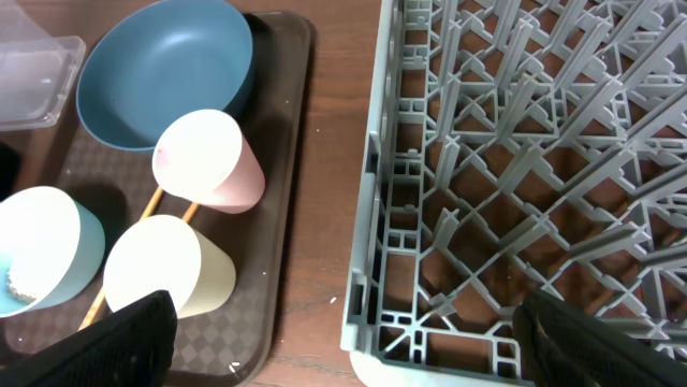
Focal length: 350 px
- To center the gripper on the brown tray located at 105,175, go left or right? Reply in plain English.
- With the gripper as reference, the brown tray located at 105,175 sits to the left.
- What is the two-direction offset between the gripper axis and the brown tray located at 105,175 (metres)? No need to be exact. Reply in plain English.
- Aligning the claw with the brown tray located at 105,175 in the gripper frame takes 0.27 metres to the left and 0.07 metres down.
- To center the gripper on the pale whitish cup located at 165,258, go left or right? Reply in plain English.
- With the gripper as reference, the pale whitish cup located at 165,258 sits to the left.
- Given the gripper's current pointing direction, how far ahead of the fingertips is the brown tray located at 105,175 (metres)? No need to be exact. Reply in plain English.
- To be level with the brown tray located at 105,175, the gripper must still advance 0.29 metres.
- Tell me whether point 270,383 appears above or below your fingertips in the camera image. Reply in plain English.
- Point 270,383 appears below the fingertips in the camera image.
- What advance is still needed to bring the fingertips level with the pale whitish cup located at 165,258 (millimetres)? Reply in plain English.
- Looking down the gripper's axis, the fingertips are behind the pale whitish cup located at 165,258 by 134 millimetres.
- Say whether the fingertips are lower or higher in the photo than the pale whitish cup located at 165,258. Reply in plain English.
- The fingertips are lower in the photo.
